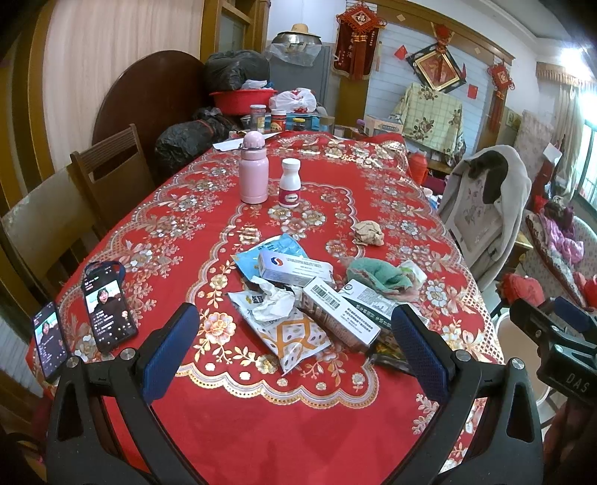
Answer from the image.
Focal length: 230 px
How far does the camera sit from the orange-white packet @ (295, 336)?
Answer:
0.242 m.
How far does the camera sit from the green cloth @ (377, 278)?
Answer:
0.295 m.
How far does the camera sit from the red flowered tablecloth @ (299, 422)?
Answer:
0.194 m.
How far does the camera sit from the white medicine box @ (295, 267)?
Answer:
0.321 m.
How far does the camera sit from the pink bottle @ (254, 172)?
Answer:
0.475 m.
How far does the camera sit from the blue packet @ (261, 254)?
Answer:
0.314 m.
